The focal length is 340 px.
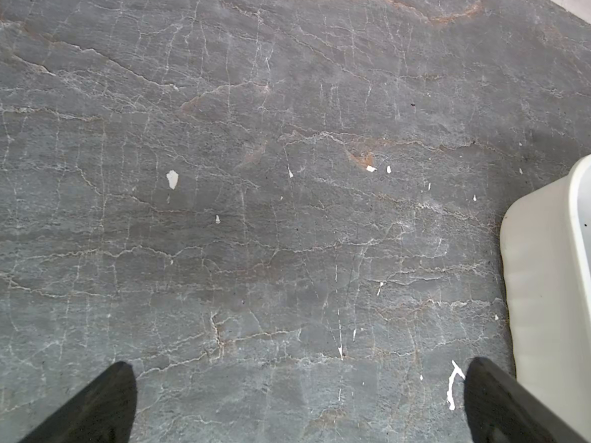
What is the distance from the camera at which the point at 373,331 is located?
204mm

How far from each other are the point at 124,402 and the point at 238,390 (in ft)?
0.297

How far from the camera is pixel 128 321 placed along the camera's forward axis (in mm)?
172

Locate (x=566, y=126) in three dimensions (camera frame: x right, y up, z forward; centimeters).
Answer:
(24.5, 8.1, 29.7)

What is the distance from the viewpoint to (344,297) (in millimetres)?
204

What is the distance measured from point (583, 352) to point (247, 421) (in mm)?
171

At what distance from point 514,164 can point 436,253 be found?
11.1 centimetres

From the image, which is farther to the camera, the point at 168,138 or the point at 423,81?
the point at 423,81

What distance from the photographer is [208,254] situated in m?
0.189

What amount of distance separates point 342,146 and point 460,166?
3.76 inches

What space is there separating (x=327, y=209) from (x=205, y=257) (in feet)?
0.256

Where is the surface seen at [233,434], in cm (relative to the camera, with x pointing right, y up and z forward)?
(-3.0, -9.7, 17.3)

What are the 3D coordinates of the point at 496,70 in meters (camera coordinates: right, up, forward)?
(0.179, 0.126, 0.290)

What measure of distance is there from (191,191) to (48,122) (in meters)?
0.083

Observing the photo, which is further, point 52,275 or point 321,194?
point 321,194

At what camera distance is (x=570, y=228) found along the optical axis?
18.2 centimetres

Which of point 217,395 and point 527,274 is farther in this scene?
point 527,274

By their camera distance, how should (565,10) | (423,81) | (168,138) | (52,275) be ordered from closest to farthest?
(52,275)
(168,138)
(423,81)
(565,10)

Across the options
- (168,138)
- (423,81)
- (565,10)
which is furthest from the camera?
(565,10)

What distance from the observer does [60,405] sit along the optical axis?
0.158 meters

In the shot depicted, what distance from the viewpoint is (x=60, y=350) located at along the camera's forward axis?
0.162 metres

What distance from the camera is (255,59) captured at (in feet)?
0.737

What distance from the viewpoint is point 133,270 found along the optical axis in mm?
178
